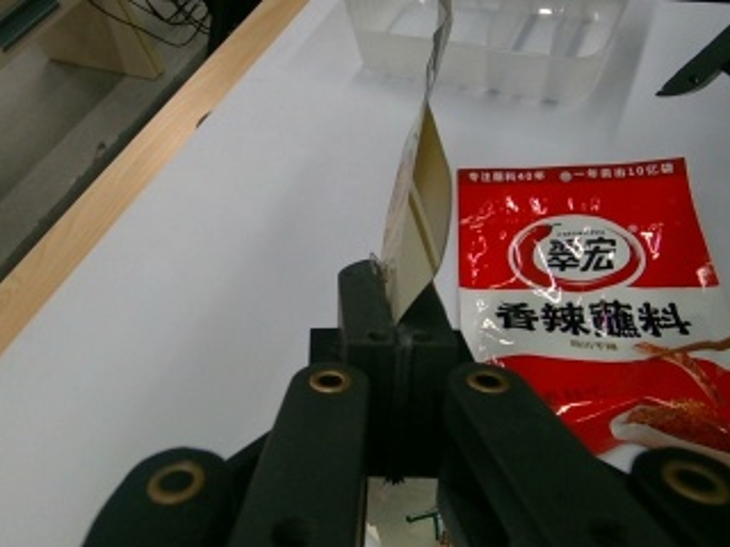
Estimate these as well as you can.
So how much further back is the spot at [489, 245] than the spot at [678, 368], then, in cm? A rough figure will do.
8
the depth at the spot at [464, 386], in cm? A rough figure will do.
7
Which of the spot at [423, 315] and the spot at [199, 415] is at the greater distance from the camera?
spot at [199, 415]
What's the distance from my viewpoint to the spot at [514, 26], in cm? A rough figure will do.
49
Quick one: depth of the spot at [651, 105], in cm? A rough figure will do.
41
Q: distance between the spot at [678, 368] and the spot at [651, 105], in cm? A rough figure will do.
24
